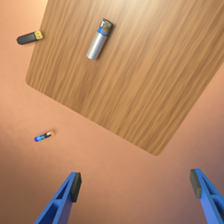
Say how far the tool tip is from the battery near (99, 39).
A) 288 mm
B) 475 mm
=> A
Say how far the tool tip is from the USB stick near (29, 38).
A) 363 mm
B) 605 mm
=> A
